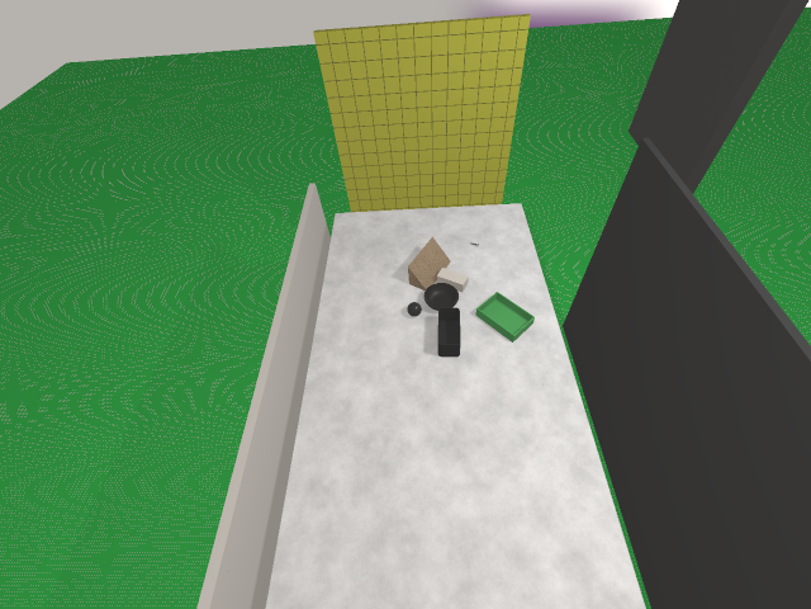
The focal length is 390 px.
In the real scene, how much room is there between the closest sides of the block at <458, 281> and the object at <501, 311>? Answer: 3 inches
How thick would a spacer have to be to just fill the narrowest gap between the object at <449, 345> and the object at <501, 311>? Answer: 2 inches
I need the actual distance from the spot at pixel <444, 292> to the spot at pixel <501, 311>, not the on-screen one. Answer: 7 inches
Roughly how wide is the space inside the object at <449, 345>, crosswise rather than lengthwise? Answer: 2 inches
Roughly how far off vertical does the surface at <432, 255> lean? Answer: 41°
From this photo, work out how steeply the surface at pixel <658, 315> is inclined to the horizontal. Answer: 90°
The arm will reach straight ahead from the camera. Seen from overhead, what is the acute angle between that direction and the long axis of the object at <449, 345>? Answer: 8°
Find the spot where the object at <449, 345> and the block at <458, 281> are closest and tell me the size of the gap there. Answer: 4 inches
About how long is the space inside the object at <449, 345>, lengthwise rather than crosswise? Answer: 4 inches
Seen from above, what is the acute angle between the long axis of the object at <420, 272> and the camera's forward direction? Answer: 36°
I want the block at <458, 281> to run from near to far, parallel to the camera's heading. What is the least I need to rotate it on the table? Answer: 57°
